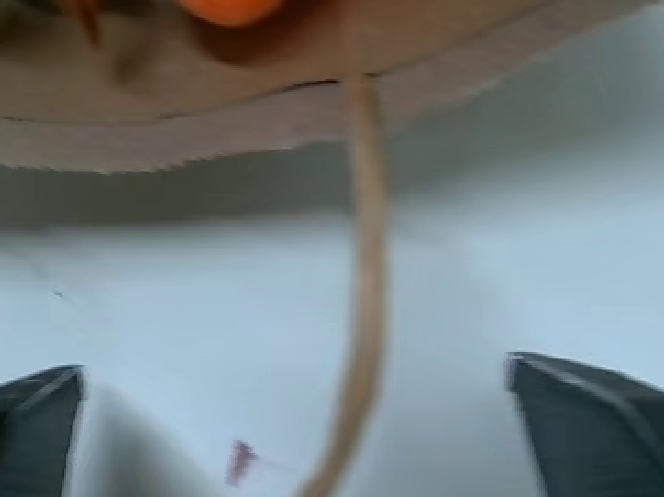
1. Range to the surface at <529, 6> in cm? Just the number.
10.4
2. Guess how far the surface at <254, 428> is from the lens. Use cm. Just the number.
10.5
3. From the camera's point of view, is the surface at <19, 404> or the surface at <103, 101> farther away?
surface at <103, 101>
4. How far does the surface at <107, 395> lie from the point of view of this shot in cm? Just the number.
11.0
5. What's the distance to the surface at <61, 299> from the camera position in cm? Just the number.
12.0
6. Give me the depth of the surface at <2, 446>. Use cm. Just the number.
7.0
